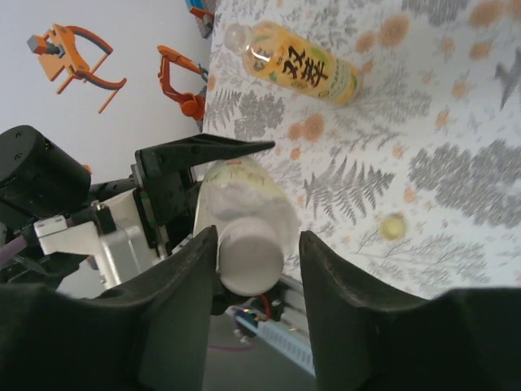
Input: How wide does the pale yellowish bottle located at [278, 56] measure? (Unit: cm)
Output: 5.8 centimeters
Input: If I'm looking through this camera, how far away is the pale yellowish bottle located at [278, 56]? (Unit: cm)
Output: 35.2 centimeters
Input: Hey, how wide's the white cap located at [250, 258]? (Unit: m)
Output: 0.029 meters
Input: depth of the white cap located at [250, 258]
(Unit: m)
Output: 0.141 meters
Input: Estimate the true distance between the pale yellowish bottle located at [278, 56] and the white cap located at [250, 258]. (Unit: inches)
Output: 10.9 inches
